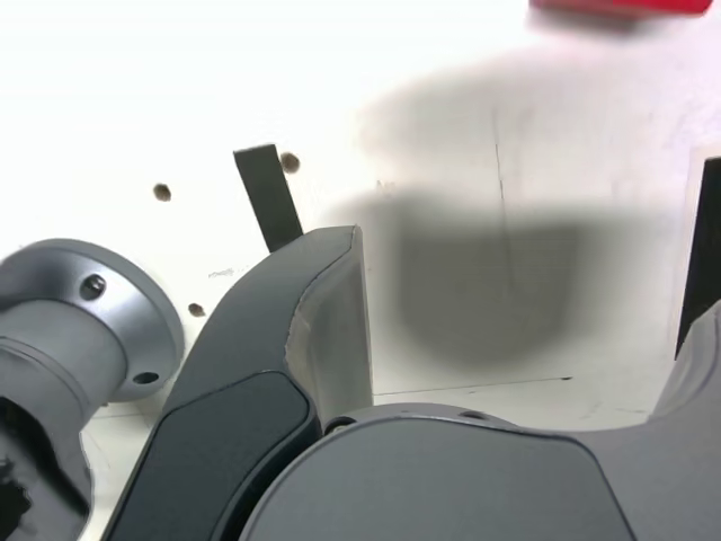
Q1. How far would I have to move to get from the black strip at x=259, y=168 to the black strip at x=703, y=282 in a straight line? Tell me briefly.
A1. About 8.2 in apart.

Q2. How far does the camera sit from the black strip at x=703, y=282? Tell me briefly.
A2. The depth is 7.9 in.

